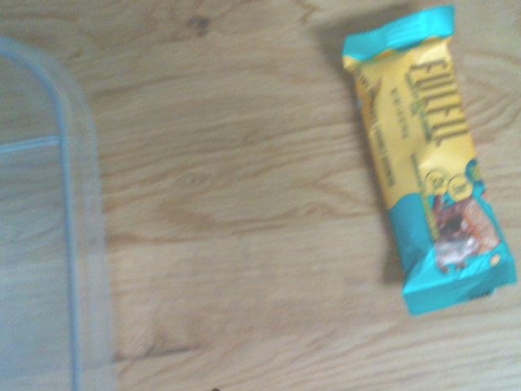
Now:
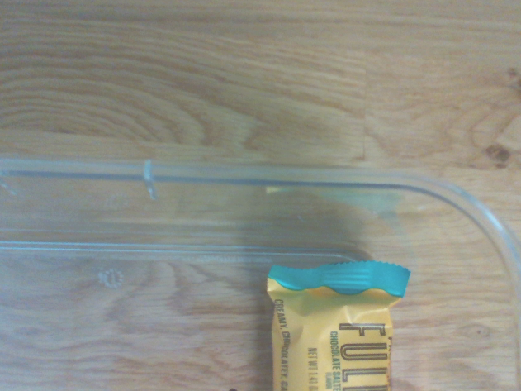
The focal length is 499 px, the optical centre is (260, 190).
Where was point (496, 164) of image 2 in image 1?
[197, 33]
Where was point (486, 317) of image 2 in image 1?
[202, 164]
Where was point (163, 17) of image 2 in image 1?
out of view
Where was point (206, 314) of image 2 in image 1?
out of view
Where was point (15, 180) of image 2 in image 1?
out of view
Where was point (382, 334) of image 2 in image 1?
moved
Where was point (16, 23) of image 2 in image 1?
out of view
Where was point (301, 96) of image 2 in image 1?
[21, 12]
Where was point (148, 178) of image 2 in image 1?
out of view
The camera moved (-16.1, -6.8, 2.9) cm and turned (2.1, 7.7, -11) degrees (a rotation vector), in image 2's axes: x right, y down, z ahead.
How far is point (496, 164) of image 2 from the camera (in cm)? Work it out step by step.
Same point in image 1: (197, 33)
Lens distortion: small
Without the rotation = (197, 33) rotated by (-2.1, -7.7, 11) degrees = (159, 34)
Shift in x = 159 - 496 = -337 px
Pixels from centre = 159 - 260 = -101 px
Depth = (focal length * move right - pixels from centre * move ahead) / shift = (499 * (-16.1) - (-101) * 2.9) / (-337) = (-8033.9 - (-292.9)) / (-337) = -7741 / (-337) = 23.0 cm
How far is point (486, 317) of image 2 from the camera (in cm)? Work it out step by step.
Same point in image 1: (202, 164)
Lens distortion: small
Without the rotation = (202, 164) rotated by (-2.1, -7.7, 11) degrees = (138, 164)
Shift in x = 138 - 486 = -348 px
Pixels from centre = 138 - 260 = -122 px
Depth = (focal length * move right - pixels from centre * move ahead) / shift = (499 * (-16.1) - (-122) * 2.9) / (-348) = (-8033.9 - (-353.8)) / (-348) = -7680.1 / (-348) = 22.1 cm
